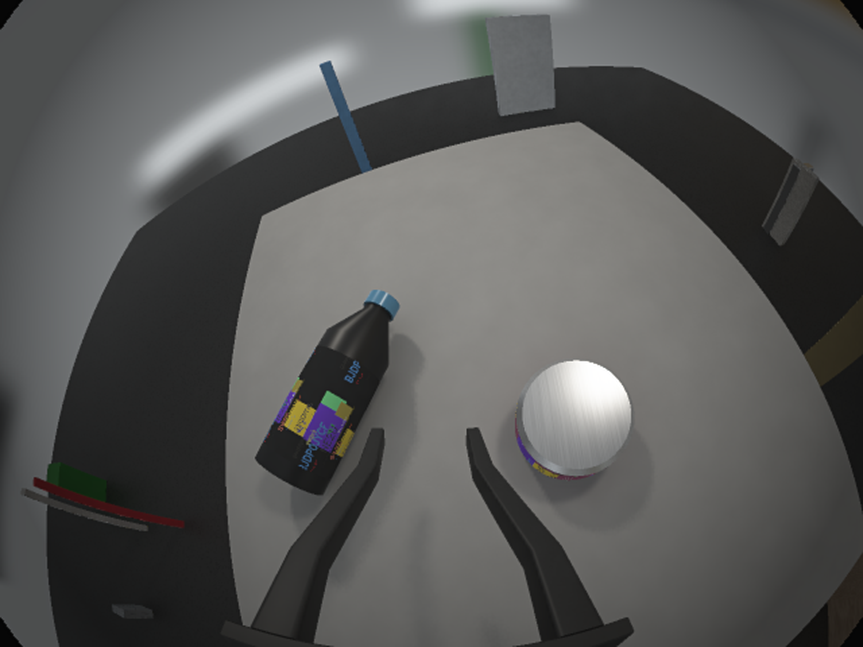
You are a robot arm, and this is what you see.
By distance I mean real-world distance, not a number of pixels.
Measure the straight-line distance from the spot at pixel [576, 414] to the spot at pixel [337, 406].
Around 16 cm

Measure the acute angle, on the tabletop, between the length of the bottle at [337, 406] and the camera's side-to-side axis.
Around 66°

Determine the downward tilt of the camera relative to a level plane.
Around 55°

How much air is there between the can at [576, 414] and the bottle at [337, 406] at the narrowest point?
Around 11 cm

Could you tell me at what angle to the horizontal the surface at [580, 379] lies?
Around 0°

